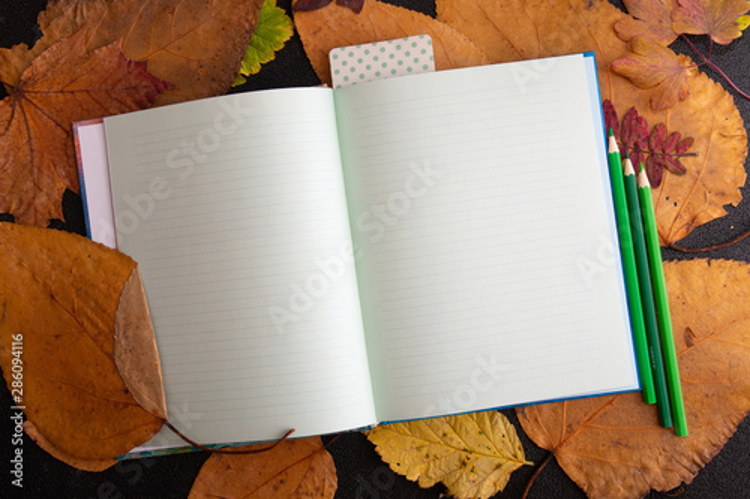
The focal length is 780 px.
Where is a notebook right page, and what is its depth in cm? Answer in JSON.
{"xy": [486, 237], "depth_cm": 48.7}
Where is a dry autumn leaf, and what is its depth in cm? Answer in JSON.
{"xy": [453, 451], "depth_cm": 50.1}
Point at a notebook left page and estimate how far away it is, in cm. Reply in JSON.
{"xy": [243, 262], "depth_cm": 47.5}
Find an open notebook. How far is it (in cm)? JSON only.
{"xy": [369, 248], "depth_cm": 48.4}
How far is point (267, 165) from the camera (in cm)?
47.4
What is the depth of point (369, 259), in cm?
48.4
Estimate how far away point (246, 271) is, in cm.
47.5
